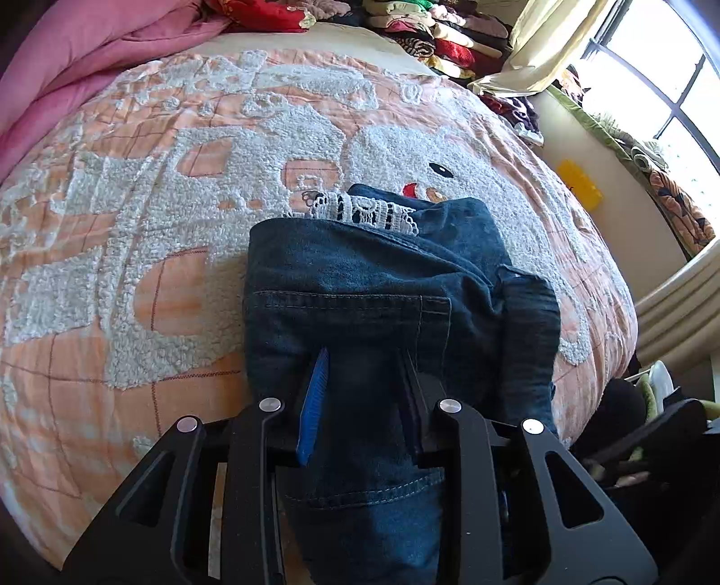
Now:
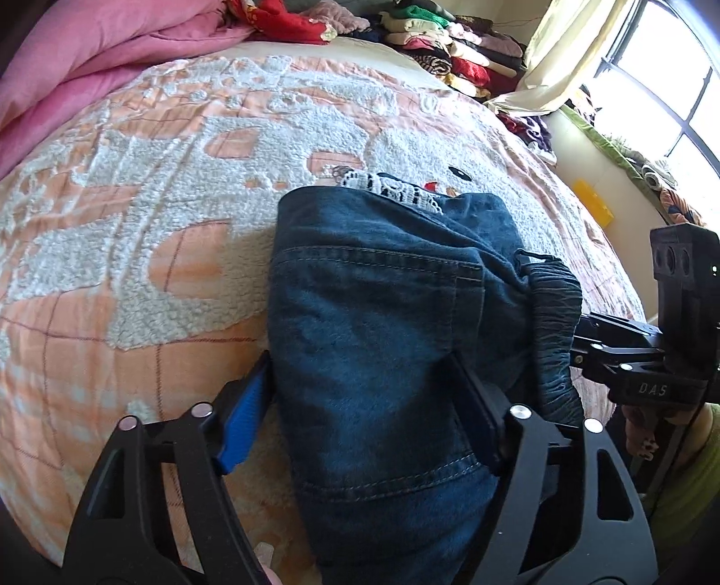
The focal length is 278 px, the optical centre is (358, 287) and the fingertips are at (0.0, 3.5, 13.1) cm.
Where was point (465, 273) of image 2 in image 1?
[431, 307]
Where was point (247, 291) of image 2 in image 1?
[228, 325]
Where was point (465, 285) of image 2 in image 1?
[431, 319]
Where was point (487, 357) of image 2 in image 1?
[457, 382]
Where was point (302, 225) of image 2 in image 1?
[268, 266]
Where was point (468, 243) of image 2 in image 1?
[440, 266]
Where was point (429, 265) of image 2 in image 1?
[392, 303]
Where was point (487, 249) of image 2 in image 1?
[462, 268]
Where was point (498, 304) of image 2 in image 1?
[468, 335]
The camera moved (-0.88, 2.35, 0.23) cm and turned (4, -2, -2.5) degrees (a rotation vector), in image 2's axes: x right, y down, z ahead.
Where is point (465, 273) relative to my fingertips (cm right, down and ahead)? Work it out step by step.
Match in image 1: (431, 307)
Lens distortion: small
Corrected for the turn = (431, 307) rotated by (-4, 2, 2.5) degrees = (441, 330)
Disparity in y = 330 - 273 = 57 px
Pixels from centre = 330 - 287 = 43 px
Depth = (focal length · move down - pixels from centre · move ahead) / disparity = (278 · 2.35 - 43 · 0.23) / 57 = (653.3 - 9.89) / 57 = 643.41 / 57 = 11.3 cm
Right of the camera ≈ 4.6 cm
Down from the camera ≈ -0.6 cm
Offset = (right, down, depth) - fingertips = (4.6, -0.6, 11.3) - (0.0, 3.5, 13.1) = (4.6, -4.1, -1.8) cm
If I closed now, would that point be between the fingertips? no
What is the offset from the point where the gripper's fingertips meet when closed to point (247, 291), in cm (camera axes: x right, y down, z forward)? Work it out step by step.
Match in image 1: (228, 325)
Lens distortion: small
Corrected for the turn = (228, 325) rotated by (-4, 2, 2.5) degrees = (236, 339)
Disparity in y = 339 - 291 = 48 px
Pixels from centre = 339 - 287 = 52 px
Depth = (focal length · move down - pixels from centre · move ahead) / disparity = (278 · 2.35 - 52 · 0.23) / 48 = (653.3 - 11.96) / 48 = 641.34 / 48 = 13.4 cm
Right of the camera ≈ -5.7 cm
Down from the camera ≈ 0.2 cm
Offset = (right, down, depth) - fingertips = (-5.7, 0.2, 13.4) - (0.0, 3.5, 13.1) = (-5.7, -3.3, 0.3) cm
If I closed now, would that point be between the fingertips? no
